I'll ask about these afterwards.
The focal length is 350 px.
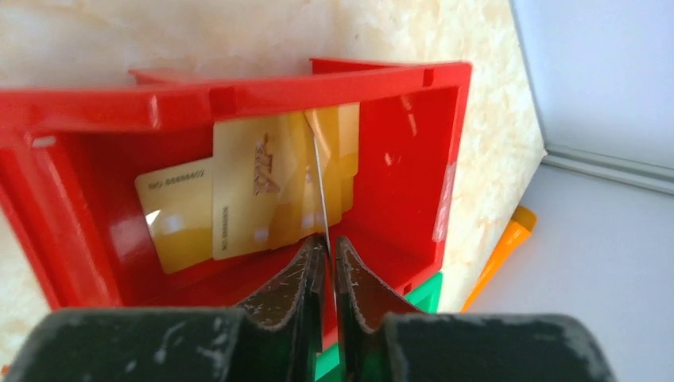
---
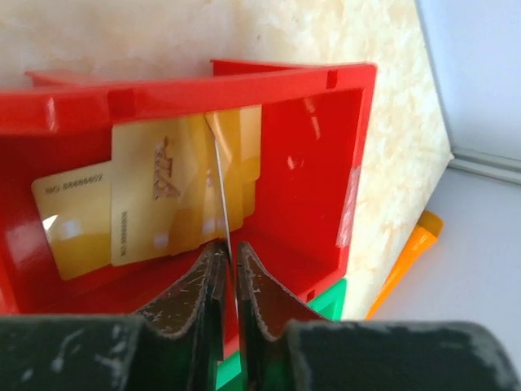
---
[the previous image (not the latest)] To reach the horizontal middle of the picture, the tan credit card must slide right.
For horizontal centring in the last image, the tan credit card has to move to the right.
